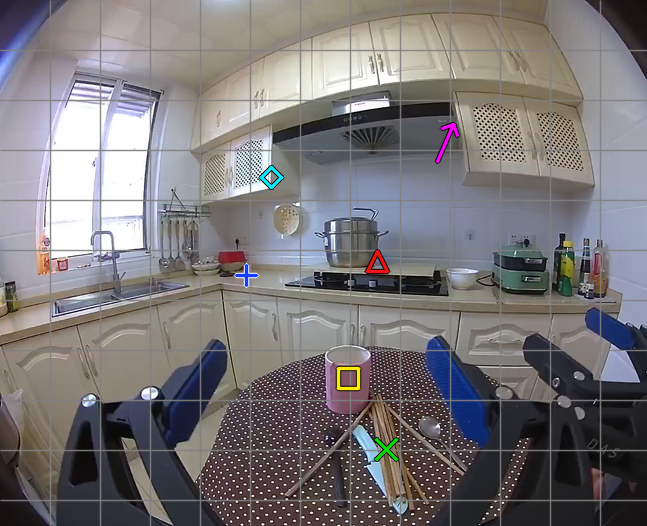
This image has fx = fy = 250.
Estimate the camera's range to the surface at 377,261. 146 centimeters
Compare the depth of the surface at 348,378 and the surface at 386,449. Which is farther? the surface at 348,378
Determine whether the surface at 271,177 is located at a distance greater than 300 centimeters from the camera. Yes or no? no
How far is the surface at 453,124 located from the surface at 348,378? 105 centimeters
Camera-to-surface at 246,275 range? 157 centimeters
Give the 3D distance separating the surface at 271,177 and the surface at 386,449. 142 centimeters
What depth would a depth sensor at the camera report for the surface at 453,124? 83 centimeters
